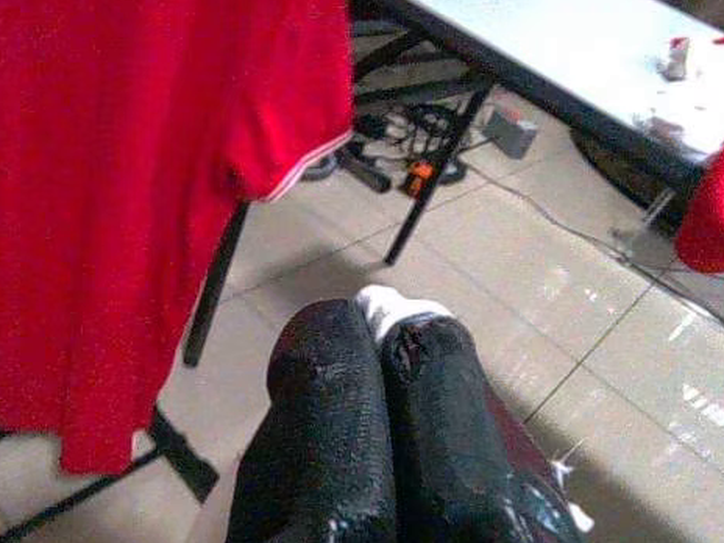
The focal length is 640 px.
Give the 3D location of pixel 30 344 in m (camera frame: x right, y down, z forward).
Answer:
(-0.321, 0.070, 0.595)

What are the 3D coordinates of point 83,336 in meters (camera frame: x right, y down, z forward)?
(-0.257, 0.060, 0.569)

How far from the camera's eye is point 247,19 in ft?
1.420

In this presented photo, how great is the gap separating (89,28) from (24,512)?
631 mm

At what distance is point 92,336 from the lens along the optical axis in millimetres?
570

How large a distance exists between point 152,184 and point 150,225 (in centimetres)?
4.0

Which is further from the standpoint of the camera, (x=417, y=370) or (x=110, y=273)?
(x=110, y=273)

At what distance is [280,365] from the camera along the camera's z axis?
79mm

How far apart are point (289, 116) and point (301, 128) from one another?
16 millimetres

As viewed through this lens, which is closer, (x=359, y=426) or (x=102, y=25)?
(x=359, y=426)

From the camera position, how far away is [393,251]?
1.434m

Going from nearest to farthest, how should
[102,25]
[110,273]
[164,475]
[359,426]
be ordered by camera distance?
[359,426] → [102,25] → [110,273] → [164,475]

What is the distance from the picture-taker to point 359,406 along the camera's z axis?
0.067 m

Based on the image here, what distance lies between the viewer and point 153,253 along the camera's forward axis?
53.8 cm

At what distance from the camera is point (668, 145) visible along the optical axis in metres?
0.447

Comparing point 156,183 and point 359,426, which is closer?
point 359,426

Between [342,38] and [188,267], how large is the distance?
0.235 meters

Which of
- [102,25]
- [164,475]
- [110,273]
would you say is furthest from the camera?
[164,475]

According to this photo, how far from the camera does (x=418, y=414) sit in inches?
2.73

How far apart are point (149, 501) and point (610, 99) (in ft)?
2.386

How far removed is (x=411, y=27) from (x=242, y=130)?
0.160m

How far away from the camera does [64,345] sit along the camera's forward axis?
594mm

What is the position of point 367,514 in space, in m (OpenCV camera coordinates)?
(0.000, 0.022, 0.057)
